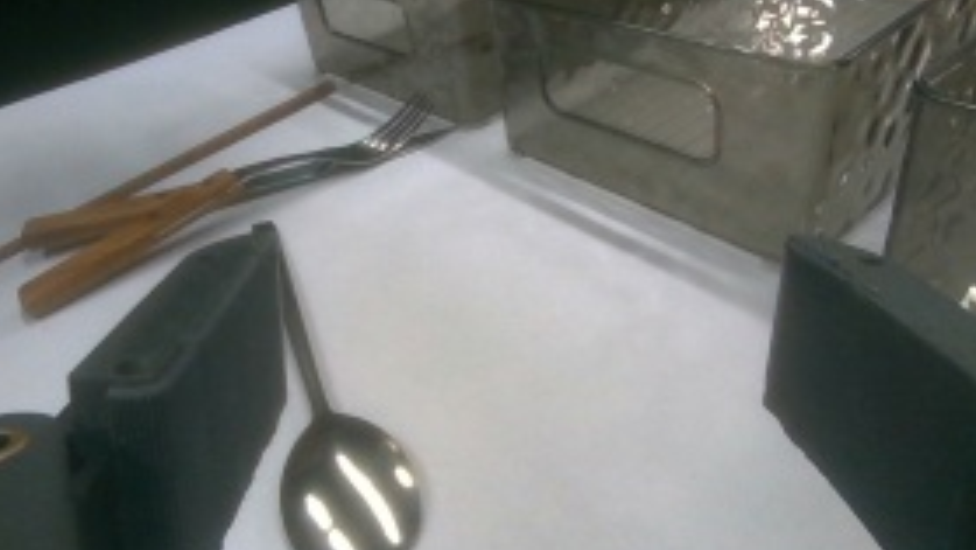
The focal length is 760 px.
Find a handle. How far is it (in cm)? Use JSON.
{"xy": [131, 243], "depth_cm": 31.5}
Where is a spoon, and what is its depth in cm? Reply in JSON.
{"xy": [348, 499], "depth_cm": 21.2}
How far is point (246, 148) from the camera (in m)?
0.401
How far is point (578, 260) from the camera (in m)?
0.285
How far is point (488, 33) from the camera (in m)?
0.359
